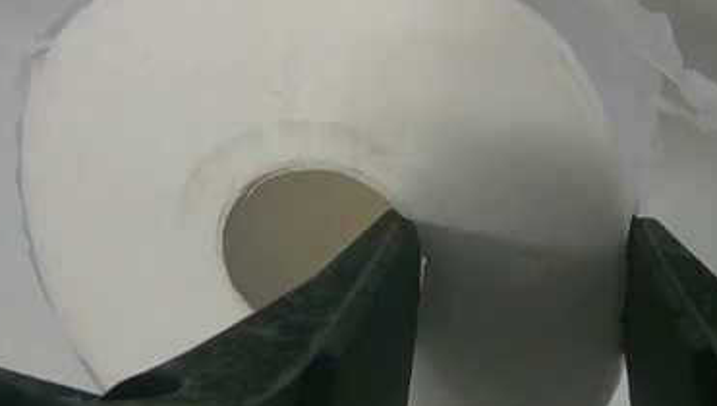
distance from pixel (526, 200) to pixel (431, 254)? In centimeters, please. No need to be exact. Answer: My estimate is 2 centimeters.
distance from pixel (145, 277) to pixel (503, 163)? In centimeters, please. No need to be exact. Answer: My estimate is 7 centimeters.
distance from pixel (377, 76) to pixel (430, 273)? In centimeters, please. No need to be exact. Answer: My estimate is 3 centimeters.
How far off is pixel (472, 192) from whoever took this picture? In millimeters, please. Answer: Around 134 millimeters.
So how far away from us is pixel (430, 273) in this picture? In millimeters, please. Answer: 140 millimeters from the camera.
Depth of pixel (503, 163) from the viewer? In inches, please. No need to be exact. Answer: About 5 inches.
